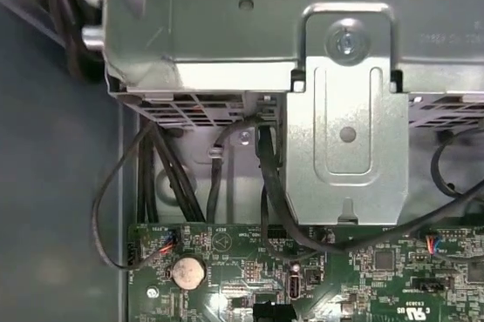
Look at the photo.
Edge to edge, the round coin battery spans 0.8 inches.
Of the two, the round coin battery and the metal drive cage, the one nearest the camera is the metal drive cage.
